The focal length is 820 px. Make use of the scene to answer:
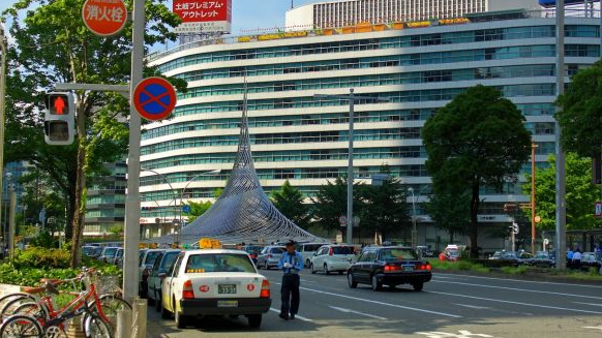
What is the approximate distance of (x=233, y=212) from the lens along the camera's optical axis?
246ft

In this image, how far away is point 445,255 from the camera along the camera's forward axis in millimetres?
61371

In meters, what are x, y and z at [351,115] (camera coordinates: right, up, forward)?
(3.08, 3.31, 50.73)

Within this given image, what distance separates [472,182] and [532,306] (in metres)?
23.0

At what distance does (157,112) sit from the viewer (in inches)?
461

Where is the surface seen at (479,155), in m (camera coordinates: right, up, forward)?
(9.25, 0.70, 42.77)

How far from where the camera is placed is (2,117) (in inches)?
617

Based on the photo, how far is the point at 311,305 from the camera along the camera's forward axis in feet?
70.8

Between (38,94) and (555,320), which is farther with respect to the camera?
(38,94)

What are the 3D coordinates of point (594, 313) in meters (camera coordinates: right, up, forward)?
(6.50, -3.21, 18.30)

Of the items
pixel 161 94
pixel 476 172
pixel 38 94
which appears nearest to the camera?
pixel 161 94

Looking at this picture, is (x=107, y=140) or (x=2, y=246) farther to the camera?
(x=2, y=246)

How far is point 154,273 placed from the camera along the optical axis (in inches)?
812

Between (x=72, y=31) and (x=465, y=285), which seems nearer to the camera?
(x=72, y=31)

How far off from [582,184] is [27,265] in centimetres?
5795

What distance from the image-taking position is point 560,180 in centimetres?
3528

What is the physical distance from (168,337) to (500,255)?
5101 centimetres

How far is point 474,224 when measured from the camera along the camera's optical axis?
42.0 metres

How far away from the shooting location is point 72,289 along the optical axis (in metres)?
14.7

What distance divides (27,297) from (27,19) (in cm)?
1182

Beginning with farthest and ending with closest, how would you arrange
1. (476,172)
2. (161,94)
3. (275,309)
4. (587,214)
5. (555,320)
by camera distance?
1. (587,214)
2. (476,172)
3. (275,309)
4. (555,320)
5. (161,94)

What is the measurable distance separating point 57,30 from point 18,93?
308 centimetres

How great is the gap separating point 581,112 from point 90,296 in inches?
933
